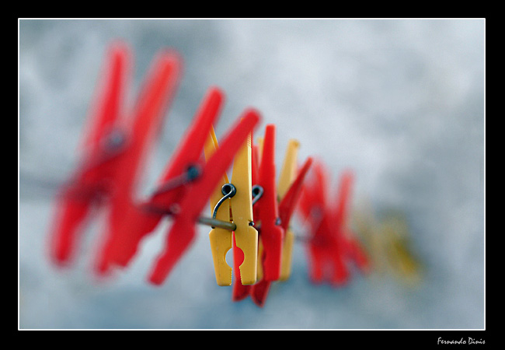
which farther the clothespin jaw located at 137,150 vs the blurred yellow object located at 388,245: the blurred yellow object
which farther the yellow clothespin located at 235,215 vs the clothespin located at 113,152: the yellow clothespin
which farther the point at 410,253 vs the point at 57,227: the point at 410,253
